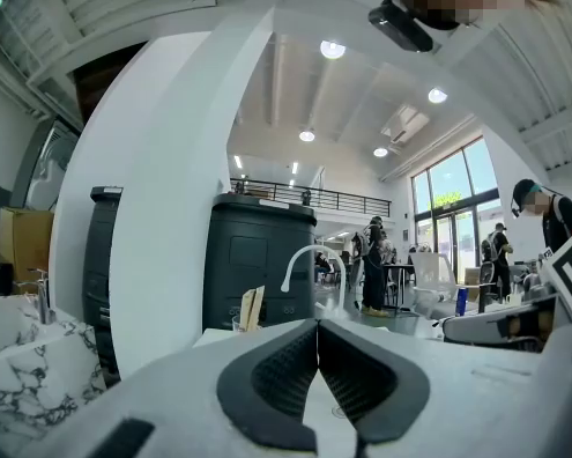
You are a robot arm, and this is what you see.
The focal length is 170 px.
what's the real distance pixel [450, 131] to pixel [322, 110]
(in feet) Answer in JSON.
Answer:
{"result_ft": 12.5}
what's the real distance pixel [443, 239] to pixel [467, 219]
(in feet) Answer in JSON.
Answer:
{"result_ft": 3.4}
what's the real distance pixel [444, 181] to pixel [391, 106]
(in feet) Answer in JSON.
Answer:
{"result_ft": 9.4}
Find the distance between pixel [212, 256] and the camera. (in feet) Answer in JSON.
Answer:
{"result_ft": 2.3}
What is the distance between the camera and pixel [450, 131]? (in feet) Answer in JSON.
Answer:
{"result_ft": 10.3}
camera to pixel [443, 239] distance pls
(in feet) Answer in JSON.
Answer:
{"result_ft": 13.5}
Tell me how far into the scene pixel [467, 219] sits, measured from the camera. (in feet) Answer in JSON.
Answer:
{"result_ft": 10.9}
